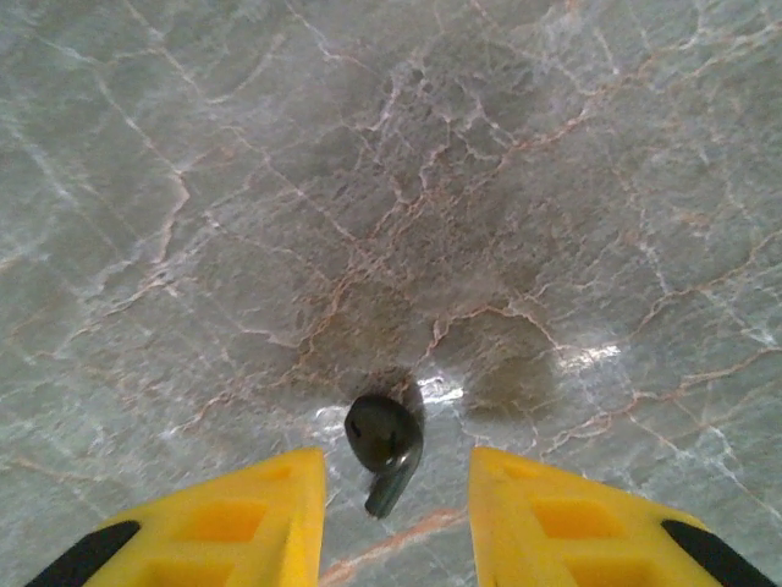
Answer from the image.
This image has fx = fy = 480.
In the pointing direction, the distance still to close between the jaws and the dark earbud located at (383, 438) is 8 mm.
